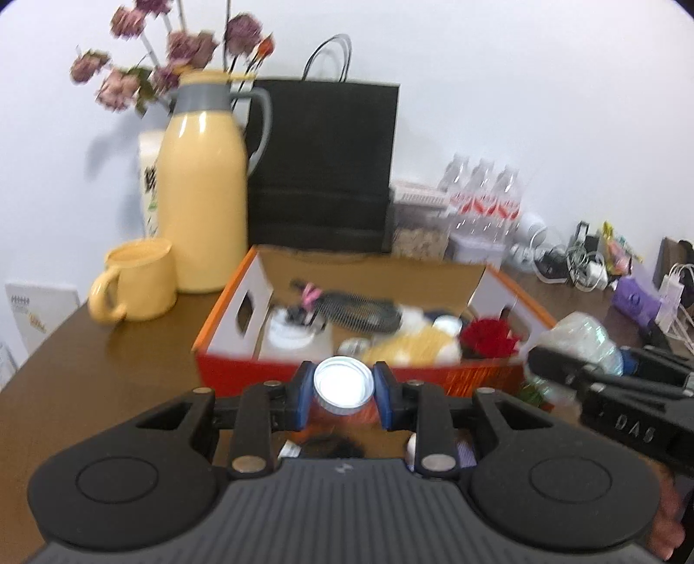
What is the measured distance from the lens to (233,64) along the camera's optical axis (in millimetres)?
399

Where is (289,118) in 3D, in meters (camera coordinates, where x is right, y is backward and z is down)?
(-0.095, -0.489, -0.289)

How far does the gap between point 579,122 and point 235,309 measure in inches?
34.54

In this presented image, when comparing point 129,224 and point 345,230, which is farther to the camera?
point 129,224

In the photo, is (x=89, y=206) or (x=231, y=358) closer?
(x=231, y=358)

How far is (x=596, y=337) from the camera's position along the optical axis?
0.149 m

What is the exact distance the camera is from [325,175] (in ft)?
1.729

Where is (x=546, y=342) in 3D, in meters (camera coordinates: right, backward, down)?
(0.124, -0.170, 0.033)

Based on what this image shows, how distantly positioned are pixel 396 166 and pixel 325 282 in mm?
343

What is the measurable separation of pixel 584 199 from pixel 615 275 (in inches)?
8.67

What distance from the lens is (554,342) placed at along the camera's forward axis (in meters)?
0.164

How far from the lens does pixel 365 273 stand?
1.406 feet

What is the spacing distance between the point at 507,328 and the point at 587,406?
0.182m

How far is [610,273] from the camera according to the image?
64.1 centimetres

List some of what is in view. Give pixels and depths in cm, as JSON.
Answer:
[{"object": "brown worktop", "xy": [108, 369], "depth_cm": 26.3}, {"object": "white lid", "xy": [344, 405], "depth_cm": 12.4}, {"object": "orange cardboard box", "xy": [269, 372], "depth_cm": 21.0}]

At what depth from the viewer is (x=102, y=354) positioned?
280 millimetres

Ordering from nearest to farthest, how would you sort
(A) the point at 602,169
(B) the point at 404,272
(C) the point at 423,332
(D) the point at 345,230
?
(C) the point at 423,332
(B) the point at 404,272
(D) the point at 345,230
(A) the point at 602,169

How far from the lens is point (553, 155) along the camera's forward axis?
2.037ft
